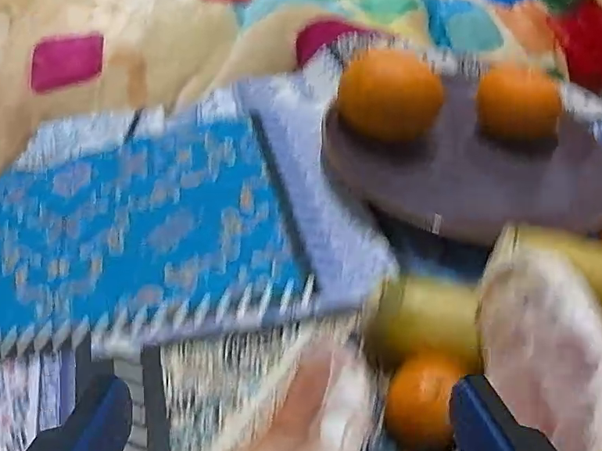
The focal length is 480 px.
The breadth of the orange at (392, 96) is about 6.2 cm.
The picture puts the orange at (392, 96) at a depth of 26.8 cm.
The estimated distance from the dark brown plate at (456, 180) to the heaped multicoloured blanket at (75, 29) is 49.3 cm.
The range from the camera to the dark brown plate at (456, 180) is 27.4 cm.
